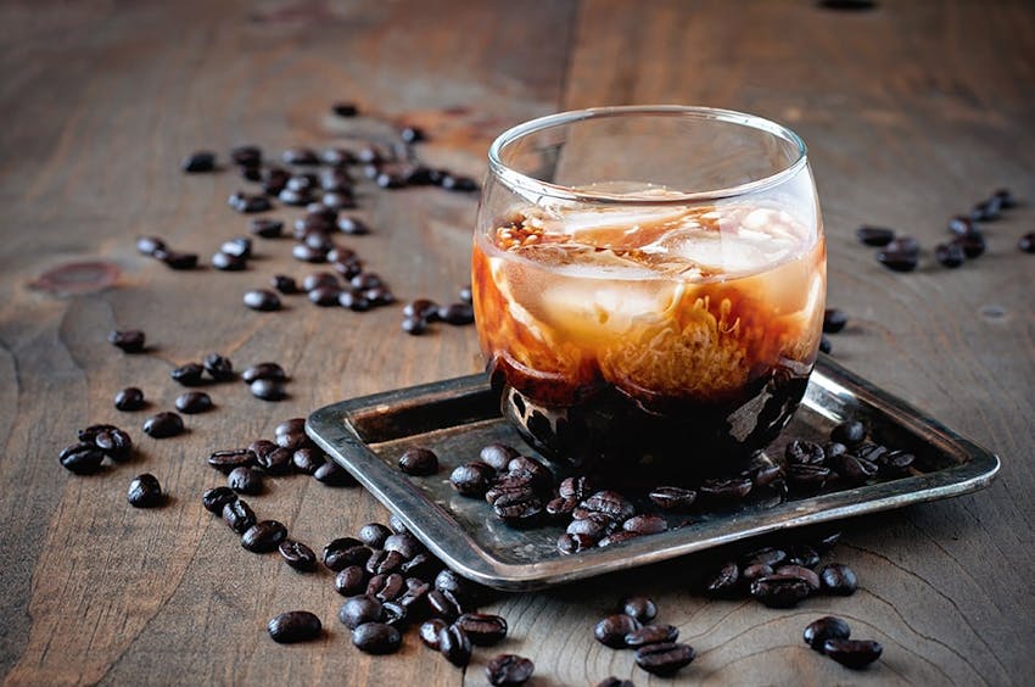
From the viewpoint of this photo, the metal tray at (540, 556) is 0.480 meters away.
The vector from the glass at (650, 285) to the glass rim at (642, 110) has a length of 0.077 meters.
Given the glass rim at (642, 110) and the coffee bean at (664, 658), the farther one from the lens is the glass rim.
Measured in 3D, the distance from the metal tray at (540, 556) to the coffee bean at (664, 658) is 0.048 meters.
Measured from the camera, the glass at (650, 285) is 0.480 meters away.
